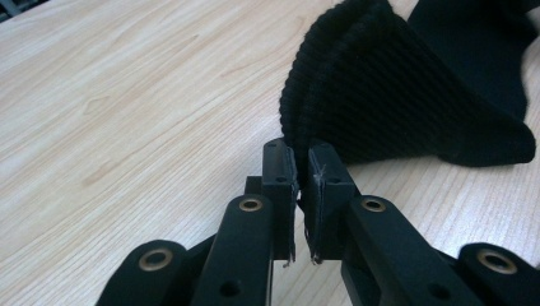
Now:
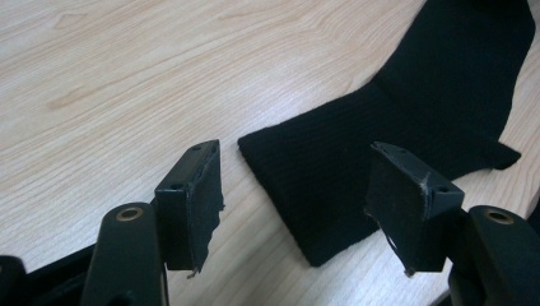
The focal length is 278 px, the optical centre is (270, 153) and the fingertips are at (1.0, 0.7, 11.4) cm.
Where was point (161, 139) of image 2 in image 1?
[182, 196]
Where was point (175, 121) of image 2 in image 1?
[193, 177]
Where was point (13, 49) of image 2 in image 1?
[53, 138]
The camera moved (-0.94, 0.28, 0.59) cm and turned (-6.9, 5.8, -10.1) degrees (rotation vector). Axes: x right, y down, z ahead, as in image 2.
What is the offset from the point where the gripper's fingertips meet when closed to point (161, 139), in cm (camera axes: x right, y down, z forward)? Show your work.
In image 1: (182, 196)
Lens distortion: small, but the parallax is too slight for a reliable depth
Depth by eye ≈ 14.8 cm
Right of the camera = (x - centre x) × depth / focal length = (161 - 270) × 14.8 / 278 = -5.8 cm
Down from the camera = (y - centre y) × depth / focal length = (139 - 153) × 14.8 / 278 = -0.7 cm
From the fingertips = (right, down, depth) - fingertips = (-5.8, -0.7, 14.8) - (1.0, 0.7, 11.4) = (-6.8, -1.4, 3.4) cm
Would the fingertips close on that exact spot? no
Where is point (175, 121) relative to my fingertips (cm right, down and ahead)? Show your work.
In image 1: (193, 177)
Lens distortion: small
Without the rotation = (193, 177) rotated by (6.9, -5.8, 10.1) degrees = (162, 127)
Shift in x = 162 - 175 = -13 px
Pixels from centre = 162 - 270 = -108 px
Depth = (focal length × move right - pixels from centre × move ahead) / shift = (278 × (-0.94) - (-108) × 0.59) / (-13) = (-261.32 - (-63.72)) / (-13) = -197.6 / (-13) = 15.2 cm
Right of the camera = (x - centre x) × depth / focal length = (175 - 270) × 15.2 / 278 = -5.2 cm
Down from the camera = (y - centre y) × depth / focal length = (121 - 153) × 15.2 / 278 = -1.7 cm
From the fingertips = (right, down, depth) - fingertips = (-5.2, -1.7, 15.2) - (1.0, 0.7, 11.4) = (-6.2, -2.4, 3.8) cm
Would the fingertips close on that exact spot? no
